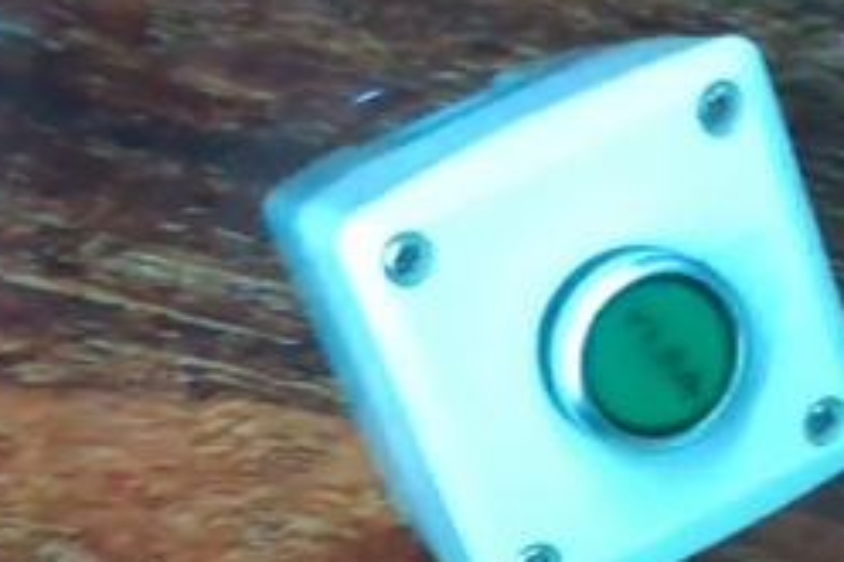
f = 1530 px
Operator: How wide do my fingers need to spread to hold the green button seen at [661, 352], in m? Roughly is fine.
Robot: 0.02 m
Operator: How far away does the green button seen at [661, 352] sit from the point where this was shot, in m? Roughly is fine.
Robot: 0.22 m
